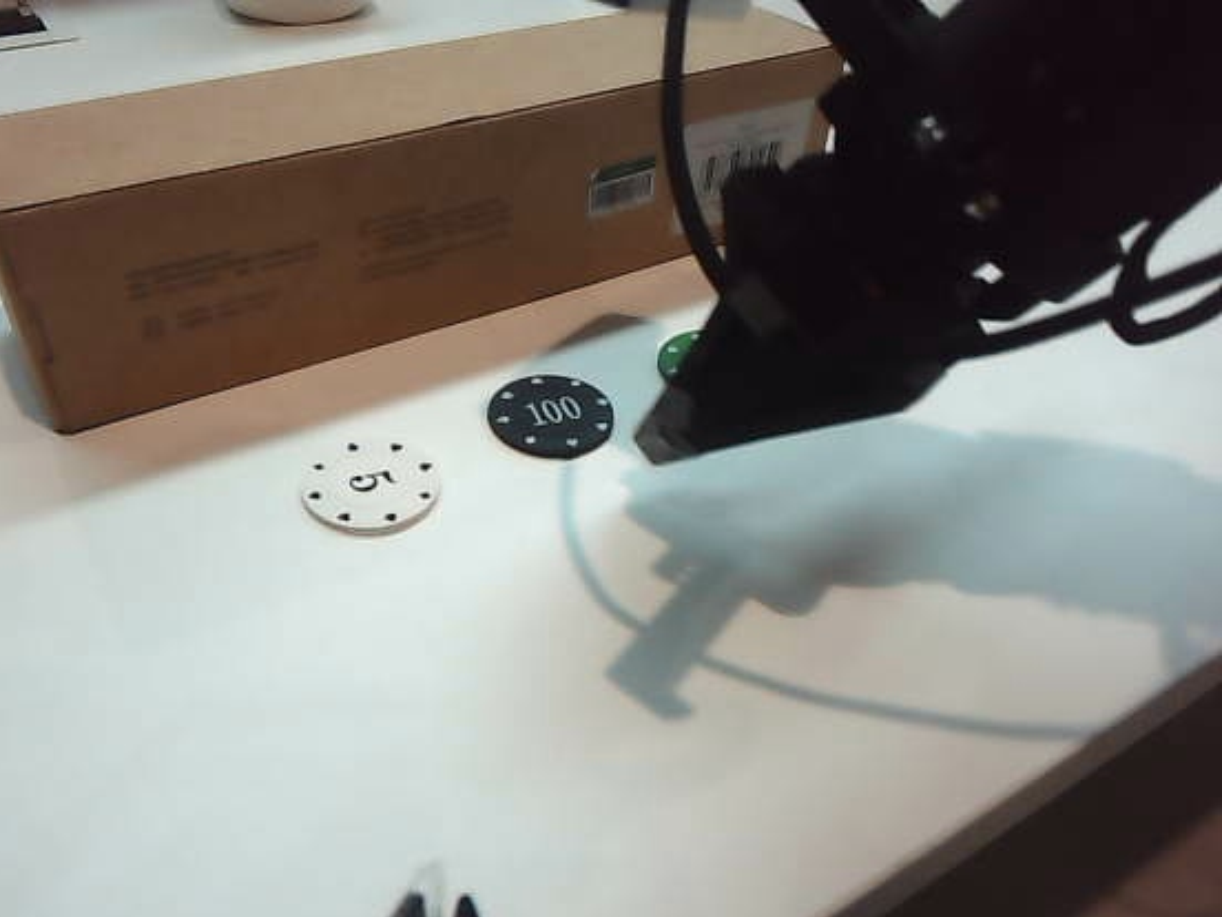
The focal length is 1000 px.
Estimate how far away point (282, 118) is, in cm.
29.5
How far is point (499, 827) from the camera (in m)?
0.21
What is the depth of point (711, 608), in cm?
25.3
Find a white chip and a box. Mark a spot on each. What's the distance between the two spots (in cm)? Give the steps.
White chip: pixel (377, 486), depth ≈ 27.7 cm
Box: pixel (200, 238), depth ≈ 27.9 cm
Gap across the image ≈ 8.4 cm
Depth gap = 27.9 − 27.7 = 0.2 cm
Total distance = √(gap across the image² + depth gap²) = √(8.4² + 0.2²) = 8.4 cm
